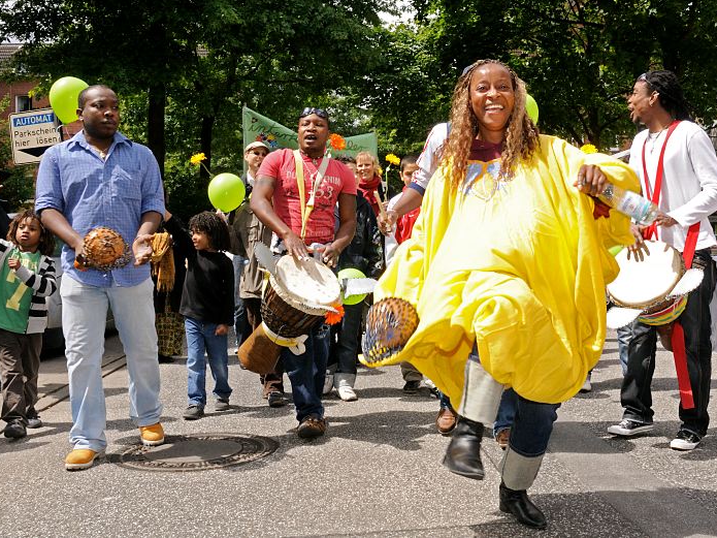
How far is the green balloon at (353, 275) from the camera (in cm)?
509.4
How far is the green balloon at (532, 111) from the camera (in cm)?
529.7
